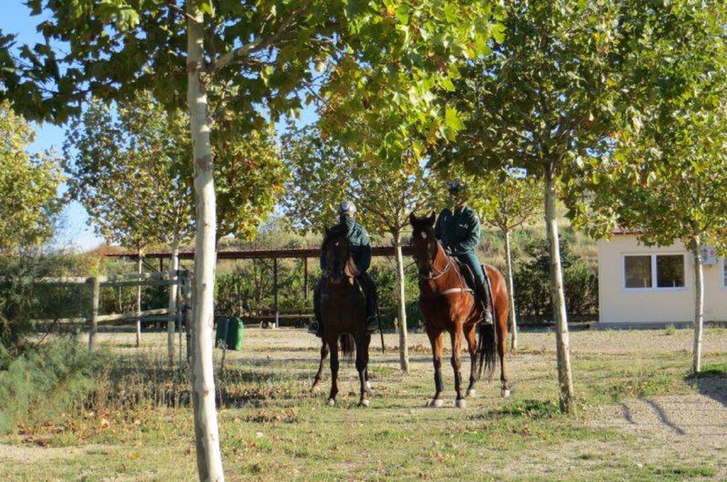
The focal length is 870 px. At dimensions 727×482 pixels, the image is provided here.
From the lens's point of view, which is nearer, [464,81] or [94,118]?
[464,81]

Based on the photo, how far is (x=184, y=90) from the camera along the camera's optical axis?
731 centimetres

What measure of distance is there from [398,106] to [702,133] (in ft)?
24.1

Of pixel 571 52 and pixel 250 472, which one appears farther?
pixel 571 52

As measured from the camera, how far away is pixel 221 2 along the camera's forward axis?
19.6 feet

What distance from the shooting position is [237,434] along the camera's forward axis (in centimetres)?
955

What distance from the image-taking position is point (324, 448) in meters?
9.05

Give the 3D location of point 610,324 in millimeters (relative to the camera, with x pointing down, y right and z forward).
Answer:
(2905, 8622, 30453)

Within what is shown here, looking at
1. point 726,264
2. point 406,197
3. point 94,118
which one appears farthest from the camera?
point 726,264

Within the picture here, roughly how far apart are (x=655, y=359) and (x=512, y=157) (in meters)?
8.52

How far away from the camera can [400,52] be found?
5766 mm

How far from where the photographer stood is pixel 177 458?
27.7 feet

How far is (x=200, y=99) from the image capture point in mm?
5996

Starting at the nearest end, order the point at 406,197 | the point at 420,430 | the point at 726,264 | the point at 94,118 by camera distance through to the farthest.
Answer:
1. the point at 420,430
2. the point at 406,197
3. the point at 94,118
4. the point at 726,264

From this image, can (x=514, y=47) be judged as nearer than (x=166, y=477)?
No

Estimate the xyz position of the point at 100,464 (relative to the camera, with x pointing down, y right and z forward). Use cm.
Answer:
(211, -248, 822)

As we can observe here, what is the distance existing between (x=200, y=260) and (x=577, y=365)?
1246 centimetres

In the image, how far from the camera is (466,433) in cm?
973

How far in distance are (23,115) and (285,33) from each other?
2.07 meters

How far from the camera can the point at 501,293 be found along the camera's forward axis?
532 inches

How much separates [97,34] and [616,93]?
589cm

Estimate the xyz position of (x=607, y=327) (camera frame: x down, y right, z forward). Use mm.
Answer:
(2941, 8296, 29625)

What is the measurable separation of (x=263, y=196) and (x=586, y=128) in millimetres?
6899
